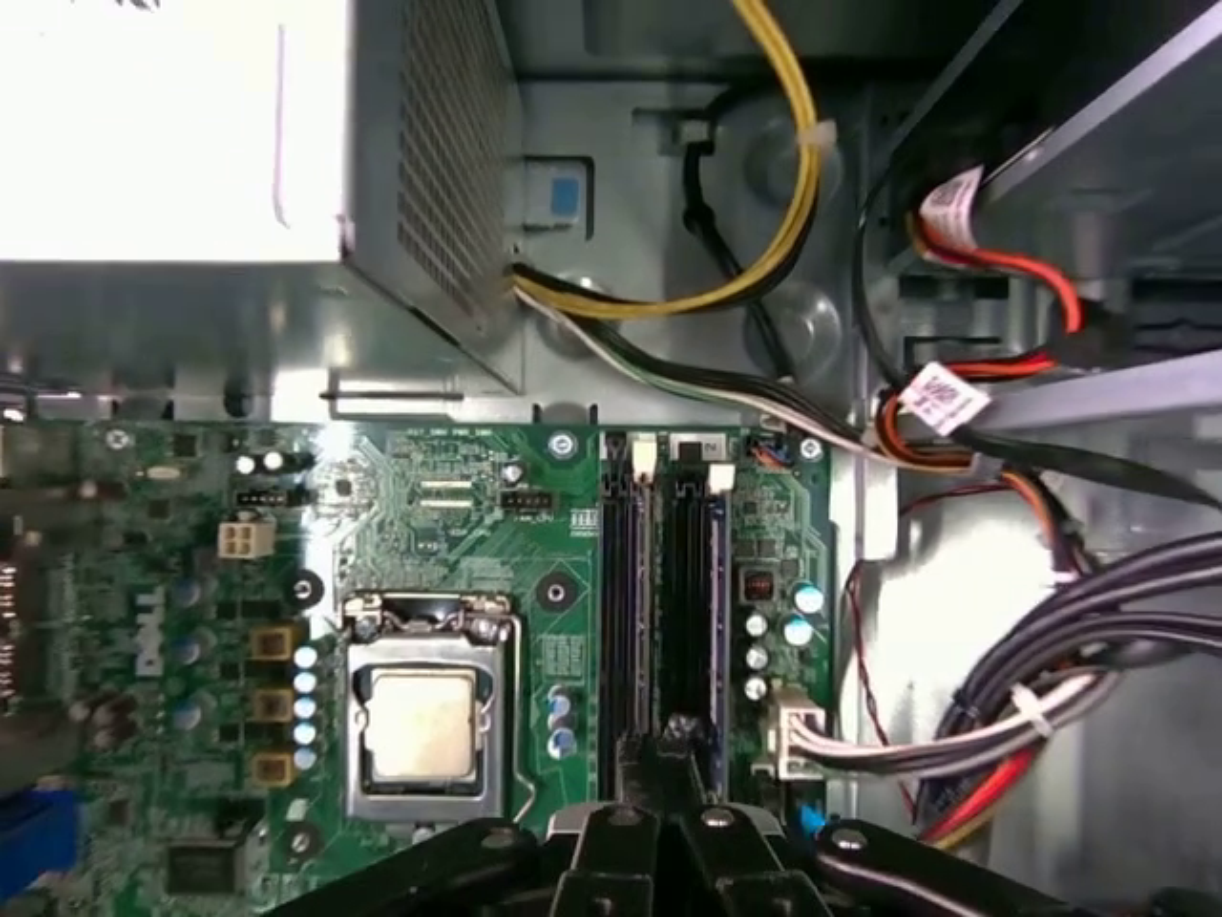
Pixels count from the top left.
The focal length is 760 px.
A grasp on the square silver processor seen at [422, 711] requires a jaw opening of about 3.2 centimetres.
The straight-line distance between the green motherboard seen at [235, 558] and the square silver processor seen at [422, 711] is 7.2 centimetres.
